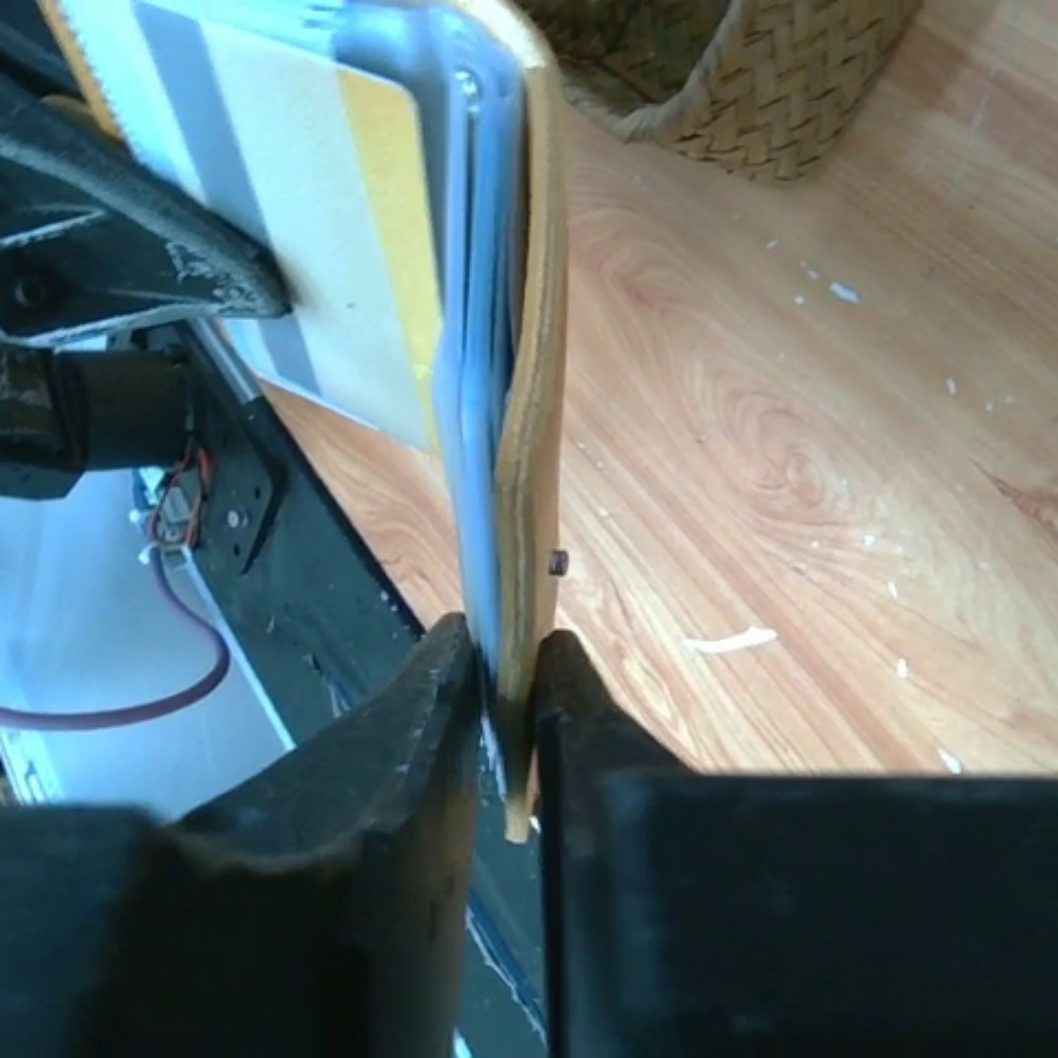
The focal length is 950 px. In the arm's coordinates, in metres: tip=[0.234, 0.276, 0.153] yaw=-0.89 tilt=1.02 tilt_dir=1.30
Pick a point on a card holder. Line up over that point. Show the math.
Card holder: at (525, 422)
Where the gripper would land: (889, 549)
Gap right in the image ≈ 0.028 m (as if seen from straight overhead; perspective puts the point's pixel left of the landing spot)
Gap up in the image ≈ 0.034 m
Image right, in the arm's axes = (cos(yaw), sin(yaw)) = (cos(-0.89), sin(-0.89)) = (0.629, -0.777)
Image up, in the arm's axes = (-sin(yaw), cos(yaw)) = (0.777, 0.629)
Move = gap right × image right + gap up × image up = 0.028 × (0.629, -0.777) + 0.034 × (0.777, 0.629) = (0.044, 0.000) m
New position = tip + move = (0.234, 0.276) + (0.044, 0.000) = (0.278, 0.276) m
Distance to move = √(0.044² + 0.000²) = 0.044 m
Already lined up (within 0.02 m)? 0.044 ≥ 0.02, so no
